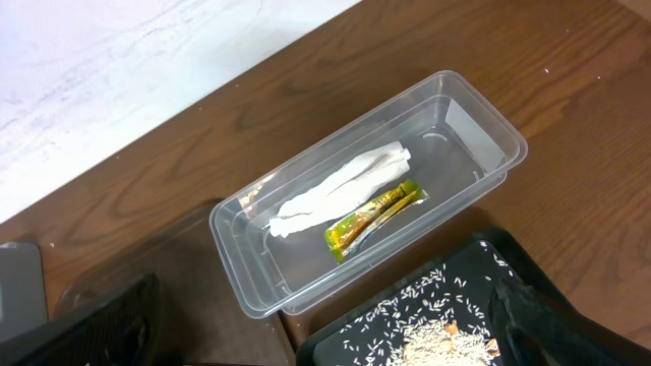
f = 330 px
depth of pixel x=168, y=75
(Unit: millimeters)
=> 491 millimeters
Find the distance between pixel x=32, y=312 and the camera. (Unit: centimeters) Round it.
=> 46 centimeters
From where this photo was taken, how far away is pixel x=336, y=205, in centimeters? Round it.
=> 41 centimeters
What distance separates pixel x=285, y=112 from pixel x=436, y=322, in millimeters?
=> 354 millimeters
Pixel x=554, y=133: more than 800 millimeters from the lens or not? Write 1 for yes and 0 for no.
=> 0
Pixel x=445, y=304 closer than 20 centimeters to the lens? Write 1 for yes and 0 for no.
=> 0
